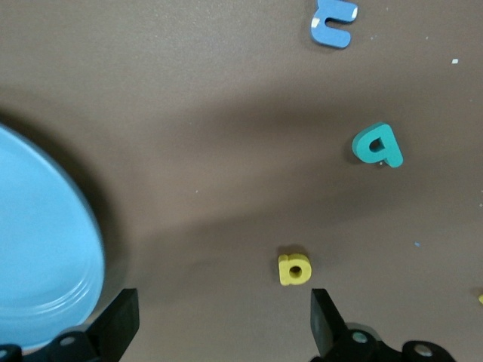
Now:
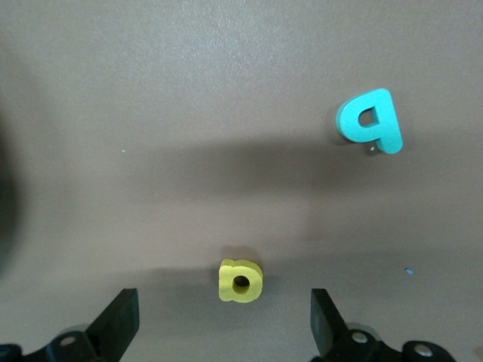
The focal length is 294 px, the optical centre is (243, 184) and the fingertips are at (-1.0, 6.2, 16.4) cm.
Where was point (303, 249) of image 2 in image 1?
[337, 240]
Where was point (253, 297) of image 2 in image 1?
[306, 279]
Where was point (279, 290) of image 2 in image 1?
[323, 271]
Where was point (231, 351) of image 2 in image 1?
[292, 319]
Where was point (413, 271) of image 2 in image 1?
[420, 243]
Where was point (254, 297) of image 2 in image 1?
[306, 279]
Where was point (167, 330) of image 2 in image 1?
[243, 310]
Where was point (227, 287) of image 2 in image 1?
[285, 275]
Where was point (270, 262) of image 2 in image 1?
[314, 252]
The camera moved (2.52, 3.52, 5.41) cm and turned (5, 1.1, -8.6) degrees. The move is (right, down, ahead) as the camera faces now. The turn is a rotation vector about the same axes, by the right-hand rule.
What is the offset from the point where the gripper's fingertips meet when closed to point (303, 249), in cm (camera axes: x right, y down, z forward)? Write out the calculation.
Same point in image 1: (337, 240)
Lens distortion: small
With the camera's turn undone = (337, 240) rotated by (-5, -1.1, 8.6) degrees = (321, 280)
Parallax in y = 280 − 249 = 31 px
Pixels from centre = 280 − 184 = 96 px
Depth = (focal length × move down − pixels from centre × move ahead) / parallax = (294 × 3.52 − 96 × 5.41) / 31 = (1034.88 − 519.36) / 31 = 515.52 / 31 = 16.6 cm
Right of the camera = (x − centre x) × depth / focal length = (303 − 243) × 16.6 / 294 = 3.4 cm
Down from the camera = (y − centre y) × depth / focal length = (249 − 184) × 16.6 / 294 = 3.7 cm
From the fingertips = (right, down, depth) − fingertips = (3.4, 3.7, 16.6) − (-1.0, 6.2, 16.4) = (4.4, -2.5, 0.2) cm
Between the fingers? no
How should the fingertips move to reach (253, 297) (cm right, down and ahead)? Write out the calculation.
Same point in image 1: (306, 279)
Lens distortion: small
With the camera's turn undone = (306, 279) rotated by (-5, -1.1, 8.6) degrees = (285, 316)
Parallax in x = 285 − 253 = 32 px
Pixels from centre = 285 − 243 = 42 px
Depth = (focal length × move right − pixels from centre × move ahead) / parallax = (294 × 2.52 − 42 × 5.41) / 32 = (740.88 − 227.22) / 32 = 513.66 / 32 = 16.1 cm
Right of the camera = (x − centre x) × depth / focal length = (253 − 243) × 16.1 / 294 = 0.5 cm
Down from the camera = (y − centre y) × depth / focal length = (297 − 184) × 16.1 / 294 = 6.2 cm
From the fingertips = (right, down, depth) − fingertips = (0.5, 6.2, 16.1) − (-1.0, 6.2, 16.4) = (1.5, 0.0, -0.3) cm
Between the fingers? yes
